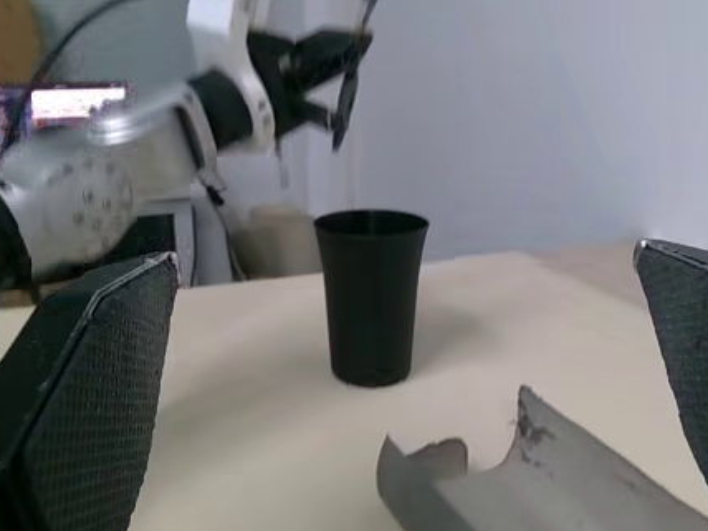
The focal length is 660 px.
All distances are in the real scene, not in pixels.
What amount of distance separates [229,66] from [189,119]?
0.141 ft

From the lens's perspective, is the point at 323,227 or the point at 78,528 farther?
the point at 323,227

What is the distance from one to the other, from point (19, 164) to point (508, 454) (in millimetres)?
329

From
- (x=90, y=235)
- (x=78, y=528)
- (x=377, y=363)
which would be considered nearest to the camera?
(x=78, y=528)

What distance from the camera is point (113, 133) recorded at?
1.128 feet

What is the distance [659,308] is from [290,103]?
1.165ft

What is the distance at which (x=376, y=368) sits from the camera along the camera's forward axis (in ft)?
1.650

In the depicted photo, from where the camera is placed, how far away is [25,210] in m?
0.309

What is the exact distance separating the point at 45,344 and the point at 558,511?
0.358m

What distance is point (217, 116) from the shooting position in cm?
38.1

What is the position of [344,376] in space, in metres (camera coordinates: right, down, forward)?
(-0.008, 0.086, 0.513)

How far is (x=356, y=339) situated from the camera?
0.497 metres

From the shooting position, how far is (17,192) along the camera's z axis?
0.309 meters

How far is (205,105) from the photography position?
0.377 meters

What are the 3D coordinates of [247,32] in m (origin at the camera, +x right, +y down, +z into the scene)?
(-0.064, -0.138, 0.379)

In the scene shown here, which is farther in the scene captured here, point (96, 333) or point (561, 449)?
point (561, 449)

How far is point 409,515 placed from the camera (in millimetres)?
351
